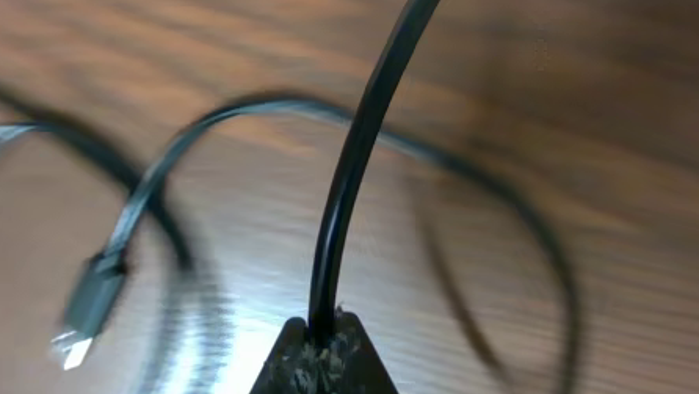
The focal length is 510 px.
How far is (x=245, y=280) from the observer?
173 mm

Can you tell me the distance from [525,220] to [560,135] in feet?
0.093

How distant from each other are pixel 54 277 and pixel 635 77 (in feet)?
0.684

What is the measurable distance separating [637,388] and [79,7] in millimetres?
227

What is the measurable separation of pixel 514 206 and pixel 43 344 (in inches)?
6.90

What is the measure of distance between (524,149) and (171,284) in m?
0.127

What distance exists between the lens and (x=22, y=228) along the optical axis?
18.2 centimetres

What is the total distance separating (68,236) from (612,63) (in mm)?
193

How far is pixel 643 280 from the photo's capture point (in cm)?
16.1

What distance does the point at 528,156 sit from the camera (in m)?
0.164

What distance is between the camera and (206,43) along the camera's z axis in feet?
0.569

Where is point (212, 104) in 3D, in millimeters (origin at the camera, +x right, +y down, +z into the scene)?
(-48, -32, 174)

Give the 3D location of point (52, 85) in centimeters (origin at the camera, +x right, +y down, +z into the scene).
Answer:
(-11.1, -4.1, 18.0)

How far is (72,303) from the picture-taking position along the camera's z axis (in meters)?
0.180

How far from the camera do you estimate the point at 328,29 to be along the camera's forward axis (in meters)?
0.169

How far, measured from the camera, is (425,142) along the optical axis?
167mm

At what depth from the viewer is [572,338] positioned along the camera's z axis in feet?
0.536

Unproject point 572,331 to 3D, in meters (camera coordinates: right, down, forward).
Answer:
(0.069, 0.042, 0.163)
